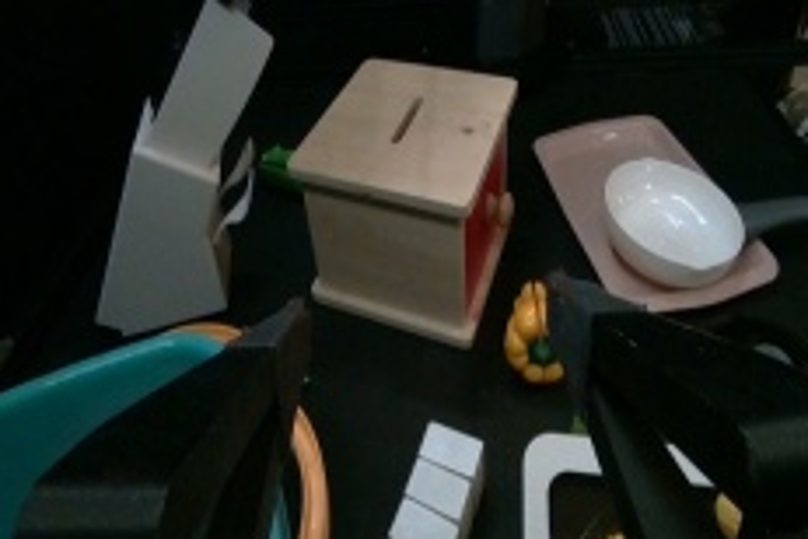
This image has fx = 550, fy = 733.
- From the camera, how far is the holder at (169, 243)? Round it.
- 39 cm, roughly.
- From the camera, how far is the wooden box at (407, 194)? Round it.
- 35 cm, roughly.
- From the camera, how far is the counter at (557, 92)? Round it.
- 61 cm, roughly.
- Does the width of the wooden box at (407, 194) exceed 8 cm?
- Yes
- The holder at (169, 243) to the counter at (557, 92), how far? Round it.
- It's about 42 cm.
